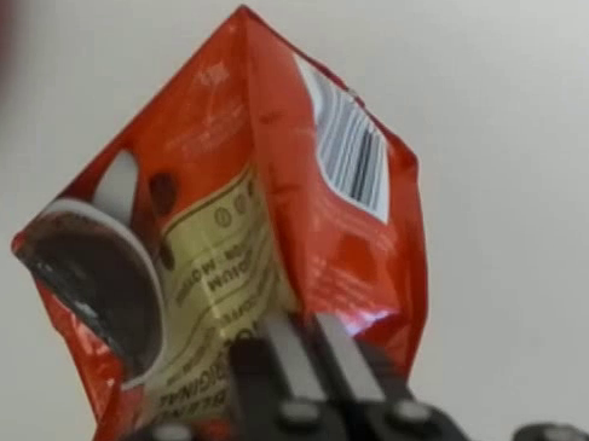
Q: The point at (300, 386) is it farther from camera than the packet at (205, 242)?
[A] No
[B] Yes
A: A
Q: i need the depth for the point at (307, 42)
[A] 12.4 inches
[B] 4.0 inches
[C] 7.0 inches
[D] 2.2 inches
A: A
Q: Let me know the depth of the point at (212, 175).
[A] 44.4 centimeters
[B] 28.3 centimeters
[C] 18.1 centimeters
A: C
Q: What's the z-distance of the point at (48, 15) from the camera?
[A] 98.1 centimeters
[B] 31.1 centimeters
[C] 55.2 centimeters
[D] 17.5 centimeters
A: B
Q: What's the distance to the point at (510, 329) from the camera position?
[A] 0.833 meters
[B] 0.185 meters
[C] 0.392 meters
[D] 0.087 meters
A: C
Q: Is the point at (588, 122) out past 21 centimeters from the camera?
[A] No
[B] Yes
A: B
